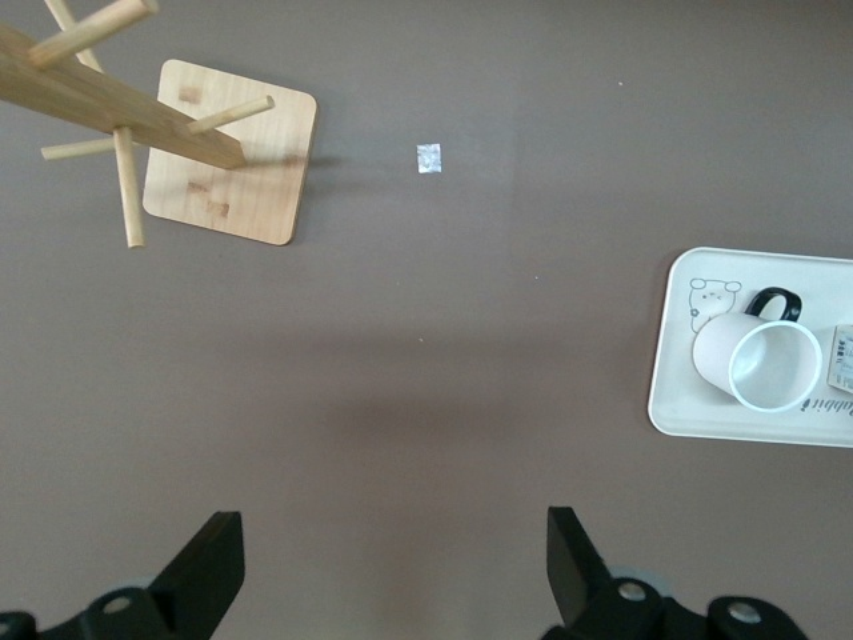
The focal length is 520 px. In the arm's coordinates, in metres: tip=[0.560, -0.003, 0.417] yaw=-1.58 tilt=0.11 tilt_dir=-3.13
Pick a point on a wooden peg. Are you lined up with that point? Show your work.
Wooden peg: at (123, 136)
Where the gripper would land: (420, 307)
Offset right in the image ≈ -0.188 m
Offset up in the image ≈ 0.152 m
Image right, in the arm's axes = (cos(yaw), sin(yaw)) = (cos(-1.58), sin(-1.58)) = (-0.009, -1.000)
Image up, in the arm's axes = (-sin(yaw), cos(yaw)) = (1.000, -0.009)
Move = offset right × image right + offset up × image up = -0.188 × (-0.009, -1.000) + 0.152 × (1.000, -0.009) = (0.154, 0.187) m
Goal = tip + move = (0.560, -0.003) + (0.154, 0.187) = (0.714, 0.184) m
Length of the move = √(0.154² + 0.187²) = 0.242 m
Lined up (within 0.02 m)? 0.242 ≥ 0.02, so no
